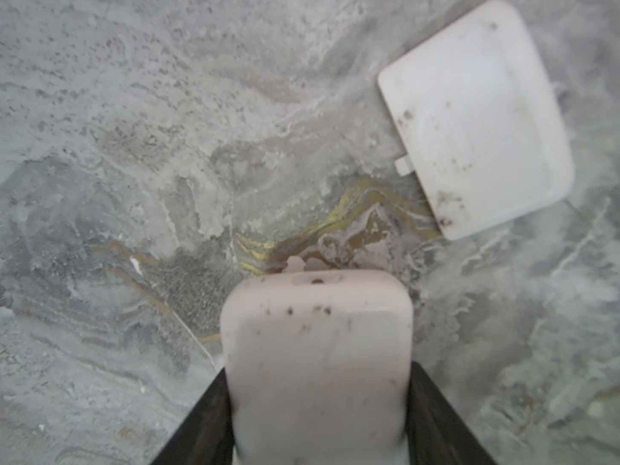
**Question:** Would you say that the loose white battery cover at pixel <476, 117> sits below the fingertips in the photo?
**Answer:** no

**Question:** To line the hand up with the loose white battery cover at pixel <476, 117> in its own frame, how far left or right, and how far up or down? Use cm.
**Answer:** right 4.1 cm, up 7.6 cm

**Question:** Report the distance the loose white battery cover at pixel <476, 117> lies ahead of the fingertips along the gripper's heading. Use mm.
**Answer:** about 13 mm

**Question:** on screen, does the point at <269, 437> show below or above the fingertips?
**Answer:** below

